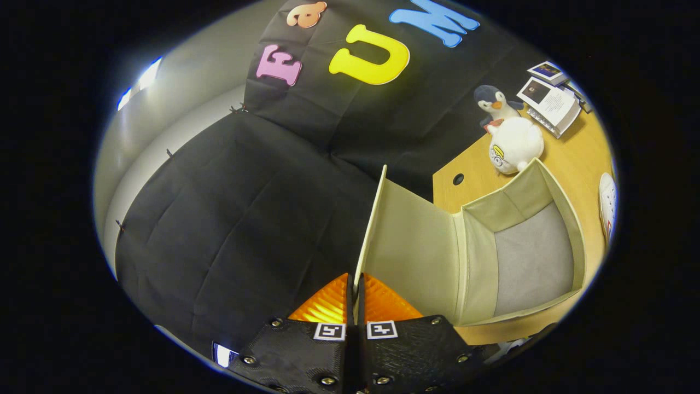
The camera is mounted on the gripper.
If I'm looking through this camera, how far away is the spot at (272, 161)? roughly 32 inches
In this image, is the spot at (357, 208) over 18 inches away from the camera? yes
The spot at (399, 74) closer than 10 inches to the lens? no
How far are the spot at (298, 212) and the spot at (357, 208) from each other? roughly 12 inches
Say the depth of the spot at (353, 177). roughly 38 inches
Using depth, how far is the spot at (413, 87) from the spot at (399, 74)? roughly 3 inches
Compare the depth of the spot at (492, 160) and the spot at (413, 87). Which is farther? the spot at (413, 87)
